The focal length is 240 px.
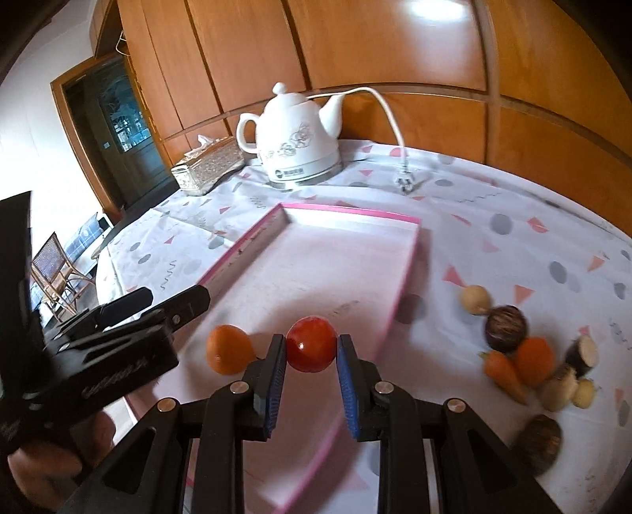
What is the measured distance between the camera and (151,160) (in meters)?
3.133

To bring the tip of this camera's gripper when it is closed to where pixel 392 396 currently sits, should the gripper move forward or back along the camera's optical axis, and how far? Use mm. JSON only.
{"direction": "back", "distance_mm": 58}

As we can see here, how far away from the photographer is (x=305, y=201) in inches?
14.03

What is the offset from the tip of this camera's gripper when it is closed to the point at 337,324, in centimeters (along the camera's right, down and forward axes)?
(2.1, 0.4, 7.0)

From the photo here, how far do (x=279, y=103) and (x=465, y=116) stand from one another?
31.9 centimetres

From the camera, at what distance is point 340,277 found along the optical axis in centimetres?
23.5

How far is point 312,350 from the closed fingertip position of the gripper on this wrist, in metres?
0.020

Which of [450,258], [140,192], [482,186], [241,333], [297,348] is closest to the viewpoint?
[297,348]

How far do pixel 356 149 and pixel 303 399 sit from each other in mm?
449

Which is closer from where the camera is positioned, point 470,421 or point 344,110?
point 470,421

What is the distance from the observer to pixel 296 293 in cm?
23.4

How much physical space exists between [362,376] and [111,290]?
47.4 cm

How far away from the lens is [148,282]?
0.322 meters

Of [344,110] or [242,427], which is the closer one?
[242,427]

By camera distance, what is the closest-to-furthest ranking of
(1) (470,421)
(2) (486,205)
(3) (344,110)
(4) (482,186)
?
1. (1) (470,421)
2. (2) (486,205)
3. (4) (482,186)
4. (3) (344,110)

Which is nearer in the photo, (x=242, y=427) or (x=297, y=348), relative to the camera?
(x=242, y=427)

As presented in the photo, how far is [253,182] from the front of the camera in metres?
0.475

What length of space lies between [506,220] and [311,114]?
0.335m

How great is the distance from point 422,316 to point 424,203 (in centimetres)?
15.8

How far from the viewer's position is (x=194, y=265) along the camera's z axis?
31.8cm

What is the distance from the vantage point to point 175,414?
5.9 cm

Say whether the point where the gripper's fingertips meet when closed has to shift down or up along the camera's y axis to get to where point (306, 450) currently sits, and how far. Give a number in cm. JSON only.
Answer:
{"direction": "down", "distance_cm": 8.0}

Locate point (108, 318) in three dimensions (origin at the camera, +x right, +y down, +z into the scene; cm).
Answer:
(-16.0, 3.4, 14.1)

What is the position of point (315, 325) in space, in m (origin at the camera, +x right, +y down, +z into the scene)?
(0.002, 0.024, 0.118)

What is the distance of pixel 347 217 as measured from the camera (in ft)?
0.903

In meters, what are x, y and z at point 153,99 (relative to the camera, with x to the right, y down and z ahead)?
(-0.814, -0.916, 0.805)

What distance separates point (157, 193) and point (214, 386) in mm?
832
